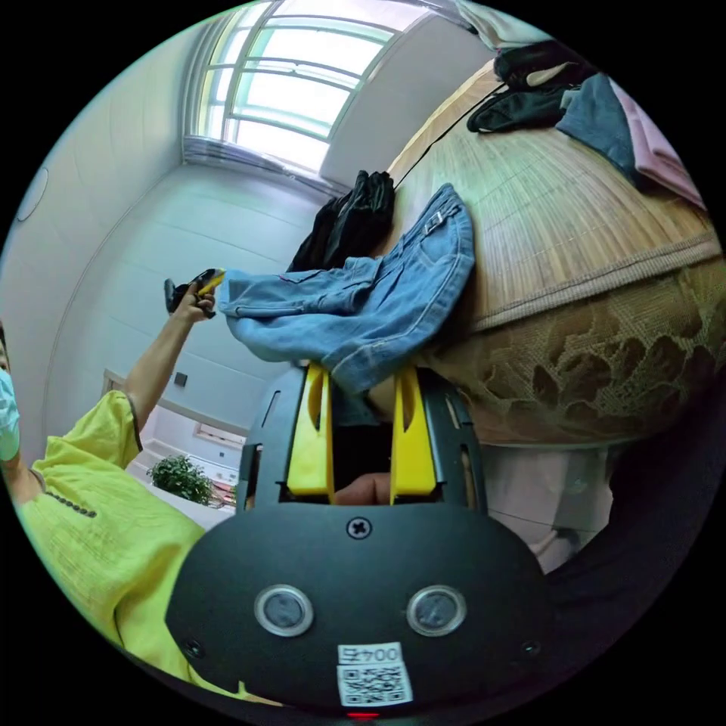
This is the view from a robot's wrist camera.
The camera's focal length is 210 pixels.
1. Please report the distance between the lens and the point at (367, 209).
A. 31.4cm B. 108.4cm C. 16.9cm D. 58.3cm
D. 58.3cm
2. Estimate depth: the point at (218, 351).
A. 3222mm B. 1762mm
B. 1762mm
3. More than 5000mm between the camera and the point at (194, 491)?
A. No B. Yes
A. No
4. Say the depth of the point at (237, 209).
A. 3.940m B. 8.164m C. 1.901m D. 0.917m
C. 1.901m
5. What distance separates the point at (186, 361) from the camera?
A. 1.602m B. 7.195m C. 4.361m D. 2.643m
A. 1.602m
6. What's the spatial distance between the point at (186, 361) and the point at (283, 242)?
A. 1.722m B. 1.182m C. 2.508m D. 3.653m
A. 1.722m
